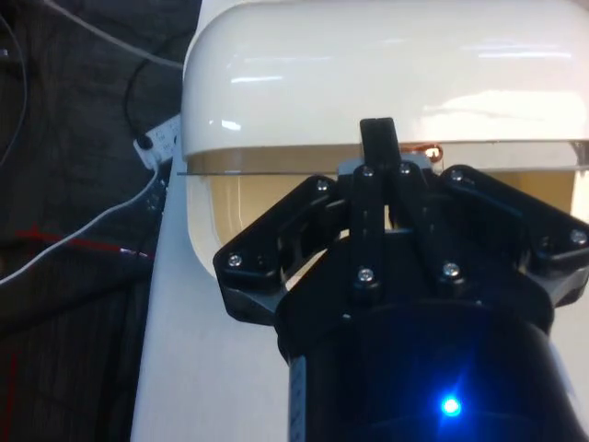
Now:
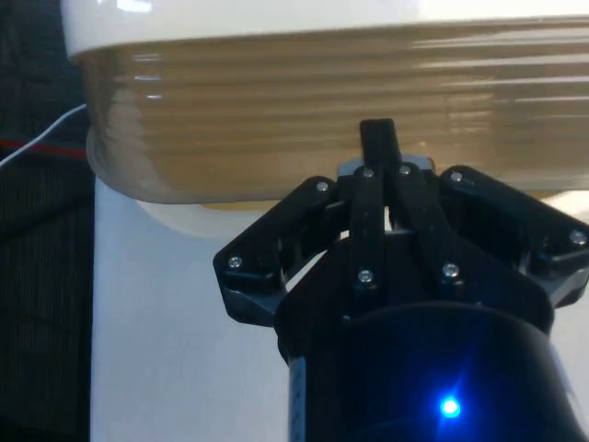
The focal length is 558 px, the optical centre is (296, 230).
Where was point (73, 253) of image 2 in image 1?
[93, 342]
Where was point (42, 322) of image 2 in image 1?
[55, 410]
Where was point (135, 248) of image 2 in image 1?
[183, 316]
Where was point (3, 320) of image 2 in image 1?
[17, 406]
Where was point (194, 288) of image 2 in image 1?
[230, 353]
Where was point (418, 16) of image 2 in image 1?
[421, 138]
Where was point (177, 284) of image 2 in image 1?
[215, 349]
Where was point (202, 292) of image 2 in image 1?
[237, 357]
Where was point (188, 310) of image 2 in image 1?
[223, 373]
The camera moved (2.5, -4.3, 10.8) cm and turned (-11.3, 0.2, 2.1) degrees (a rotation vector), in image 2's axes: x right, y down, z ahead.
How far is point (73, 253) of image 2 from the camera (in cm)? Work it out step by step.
In image 1: (93, 342)
Lens distortion: small
Corrected for the turn = (93, 342) rotated by (11.3, -0.2, -2.1) degrees = (97, 238)
Parallax in x = 97 − 73 = 24 px
Pixels from centre = 97 − 296 = -199 px
Depth = (focal length × move right − pixels from centre × move ahead) ÷ parallax = (558 × 2.5 − (-199) × 10.8) ÷ 24 = (1395 − (-2149.2)) ÷ 24 = 3544.2 ÷ 24 = 147.7 cm
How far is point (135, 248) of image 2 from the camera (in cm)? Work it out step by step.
In image 1: (183, 316)
Lens distortion: small
Corrected for the turn = (183, 316) rotated by (11.3, -0.2, -2.1) degrees = (183, 209)
Parallax in x = 183 − 135 = 48 px
Pixels from centre = 183 − 296 = -113 px
Depth = (focal length × move right − pixels from centre × move ahead) ÷ parallax = (558 × 2.5 − (-113) × 10.8) ÷ 48 = (1395 − (-1220.4)) ÷ 48 = 2615.4 ÷ 48 = 54.5 cm
